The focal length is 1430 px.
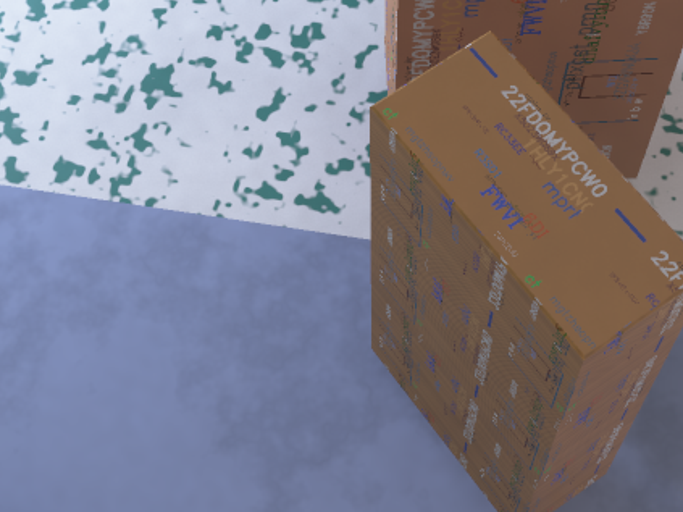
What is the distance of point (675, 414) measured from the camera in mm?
520

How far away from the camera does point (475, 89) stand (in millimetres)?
373

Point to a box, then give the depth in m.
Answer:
(517,280), 0.351 m

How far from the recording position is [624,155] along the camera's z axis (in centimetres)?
54.3

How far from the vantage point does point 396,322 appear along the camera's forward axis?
1.565 feet

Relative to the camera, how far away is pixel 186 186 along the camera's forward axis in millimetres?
564

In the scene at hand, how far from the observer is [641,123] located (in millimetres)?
521

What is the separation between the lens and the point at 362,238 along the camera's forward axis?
0.552 metres

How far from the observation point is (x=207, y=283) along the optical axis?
0.545m
